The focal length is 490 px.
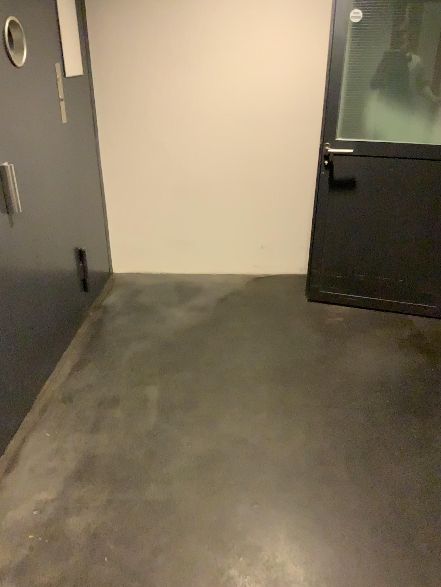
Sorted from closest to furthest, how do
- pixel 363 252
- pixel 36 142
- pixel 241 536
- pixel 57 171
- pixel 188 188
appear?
1. pixel 241 536
2. pixel 36 142
3. pixel 57 171
4. pixel 363 252
5. pixel 188 188

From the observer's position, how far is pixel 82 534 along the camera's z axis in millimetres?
1699

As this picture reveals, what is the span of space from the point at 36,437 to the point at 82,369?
530 millimetres

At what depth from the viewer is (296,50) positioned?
3.05m

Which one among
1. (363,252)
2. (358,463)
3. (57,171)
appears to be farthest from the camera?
(363,252)

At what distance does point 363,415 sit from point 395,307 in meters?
1.07

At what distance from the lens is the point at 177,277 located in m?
3.67

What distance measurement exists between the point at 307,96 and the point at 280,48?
339 millimetres

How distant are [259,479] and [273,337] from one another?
42.8 inches

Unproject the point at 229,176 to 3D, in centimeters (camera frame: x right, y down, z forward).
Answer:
(7, -77, 341)

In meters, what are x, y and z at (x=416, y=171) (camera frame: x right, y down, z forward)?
(1.10, -0.65, 2.74)

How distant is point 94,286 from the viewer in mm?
3285

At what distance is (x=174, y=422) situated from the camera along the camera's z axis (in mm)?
2215

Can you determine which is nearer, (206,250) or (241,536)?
(241,536)

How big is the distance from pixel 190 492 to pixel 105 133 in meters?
2.40

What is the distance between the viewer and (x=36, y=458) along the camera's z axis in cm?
201

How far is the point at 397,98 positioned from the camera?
263 cm

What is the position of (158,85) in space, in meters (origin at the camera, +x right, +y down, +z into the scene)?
(-0.39, -1.30, 3.16)

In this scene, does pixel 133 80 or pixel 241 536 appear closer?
pixel 241 536

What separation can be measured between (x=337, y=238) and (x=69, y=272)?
163cm

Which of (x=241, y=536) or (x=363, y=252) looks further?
(x=363, y=252)

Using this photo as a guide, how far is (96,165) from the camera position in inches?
132

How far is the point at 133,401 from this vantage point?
2.35 metres
